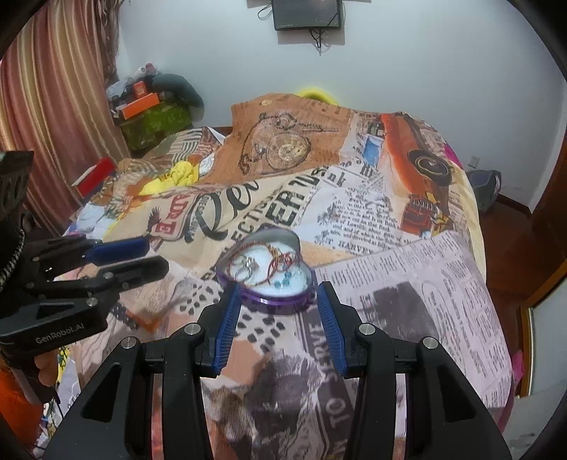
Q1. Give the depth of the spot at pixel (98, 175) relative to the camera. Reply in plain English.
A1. Approximately 895 millimeters.

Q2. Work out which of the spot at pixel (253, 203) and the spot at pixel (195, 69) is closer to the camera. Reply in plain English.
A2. The spot at pixel (253, 203) is closer.

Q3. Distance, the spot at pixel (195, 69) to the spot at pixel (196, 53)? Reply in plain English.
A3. I get 134 millimeters.

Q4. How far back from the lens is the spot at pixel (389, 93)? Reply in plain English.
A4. About 1020 millimeters.

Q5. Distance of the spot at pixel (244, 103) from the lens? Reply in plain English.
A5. 654 millimeters, roughly.

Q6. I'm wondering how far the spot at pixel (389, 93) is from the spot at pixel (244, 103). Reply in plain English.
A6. I get 990 millimeters.

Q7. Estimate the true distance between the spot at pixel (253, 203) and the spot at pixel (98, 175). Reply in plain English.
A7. It's about 1117 millimeters.

